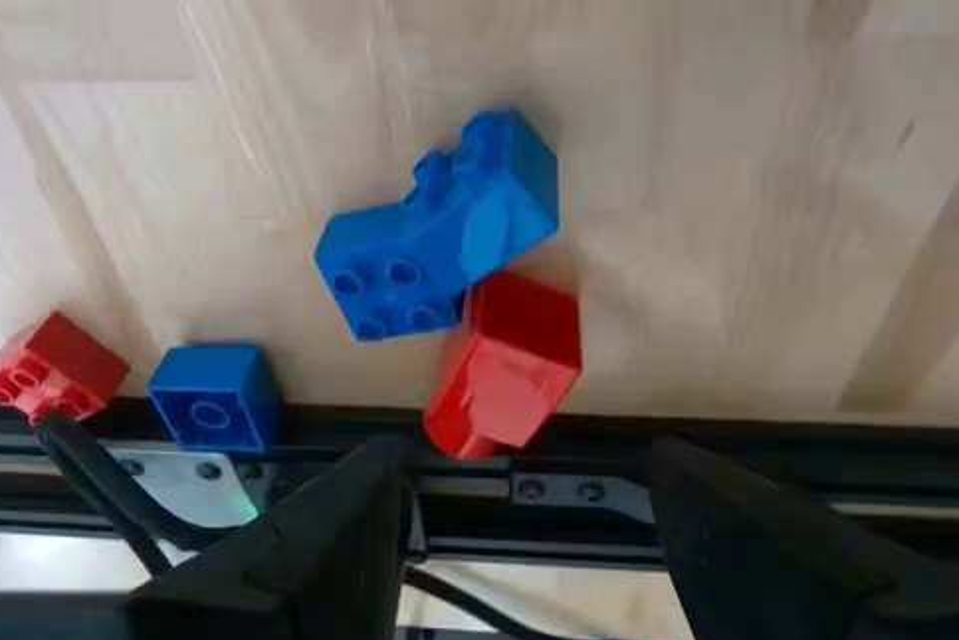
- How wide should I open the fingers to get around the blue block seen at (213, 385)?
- 1.6 inches
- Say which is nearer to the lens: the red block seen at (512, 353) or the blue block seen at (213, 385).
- the red block
